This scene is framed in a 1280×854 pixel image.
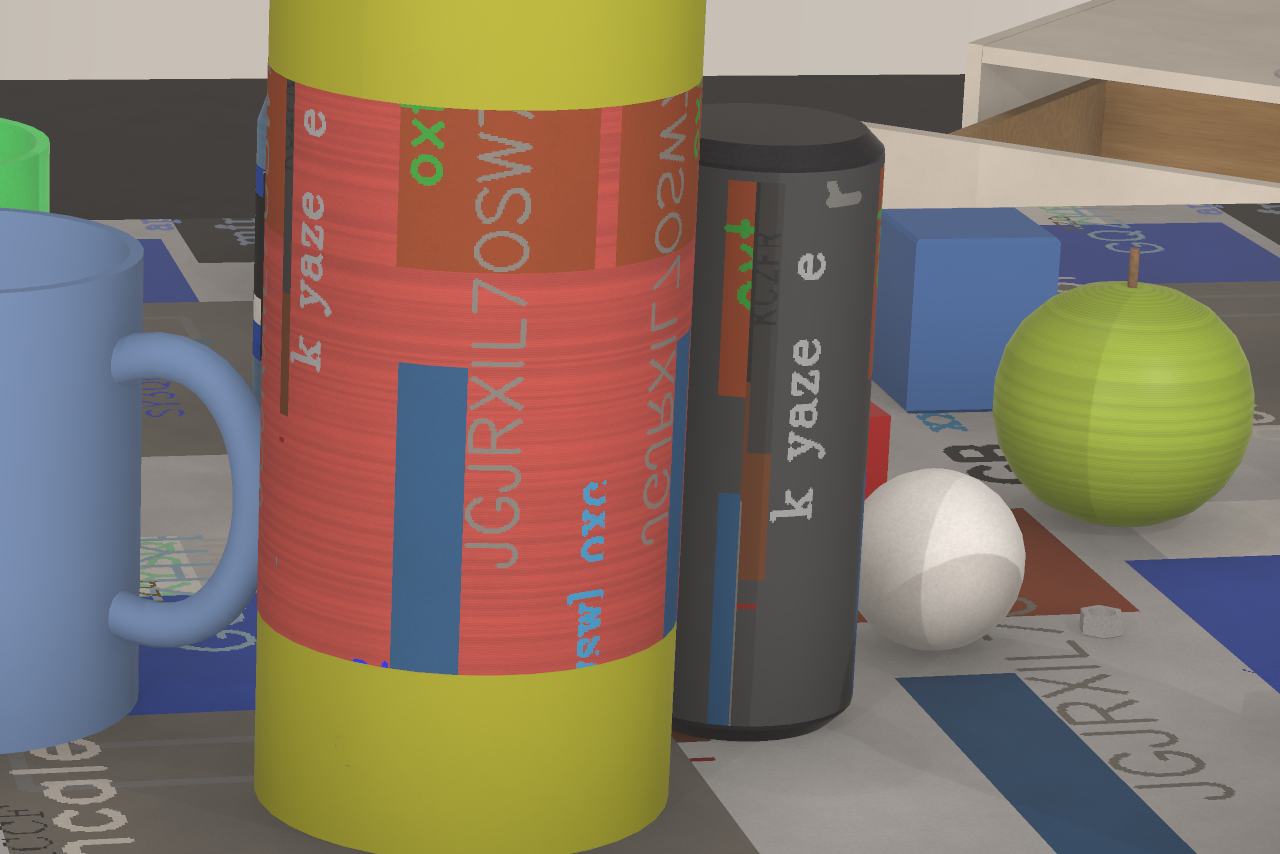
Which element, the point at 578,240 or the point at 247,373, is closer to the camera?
the point at 578,240

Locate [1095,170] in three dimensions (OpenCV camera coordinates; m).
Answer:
(0.203, -0.114, 1.896)

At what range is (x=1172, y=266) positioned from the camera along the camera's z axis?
1396 mm

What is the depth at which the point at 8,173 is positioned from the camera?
100.7 centimetres

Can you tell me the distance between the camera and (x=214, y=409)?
900 mm

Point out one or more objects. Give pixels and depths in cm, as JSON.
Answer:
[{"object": "mug", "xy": [94, 479], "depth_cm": 90.8}, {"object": "can", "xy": [776, 420], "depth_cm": 91.4}]

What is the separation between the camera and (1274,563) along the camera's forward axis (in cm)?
108.3

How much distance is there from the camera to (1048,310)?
1096mm

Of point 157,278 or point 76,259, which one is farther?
point 157,278

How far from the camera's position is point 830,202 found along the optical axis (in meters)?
0.91

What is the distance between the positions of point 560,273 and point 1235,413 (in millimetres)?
305

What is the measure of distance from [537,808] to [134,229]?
0.56m

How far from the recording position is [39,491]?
2.947 feet

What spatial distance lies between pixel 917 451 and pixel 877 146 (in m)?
0.26

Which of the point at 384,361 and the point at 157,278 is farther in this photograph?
the point at 157,278

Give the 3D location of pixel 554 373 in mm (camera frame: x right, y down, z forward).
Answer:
(-17, -11, 837)

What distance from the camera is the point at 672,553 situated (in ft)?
2.88

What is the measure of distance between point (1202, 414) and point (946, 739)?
16.9 cm
